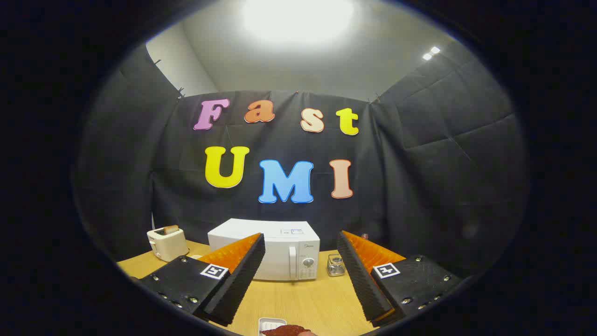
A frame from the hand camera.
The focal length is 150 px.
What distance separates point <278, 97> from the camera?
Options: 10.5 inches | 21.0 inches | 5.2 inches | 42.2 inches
42.2 inches

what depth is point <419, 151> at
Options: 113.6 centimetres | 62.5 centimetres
62.5 centimetres

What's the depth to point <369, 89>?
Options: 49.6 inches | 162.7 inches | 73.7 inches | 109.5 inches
73.7 inches

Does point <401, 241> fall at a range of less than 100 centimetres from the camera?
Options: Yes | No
Yes

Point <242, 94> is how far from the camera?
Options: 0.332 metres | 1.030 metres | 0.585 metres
1.030 metres

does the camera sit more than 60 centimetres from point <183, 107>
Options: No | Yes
Yes

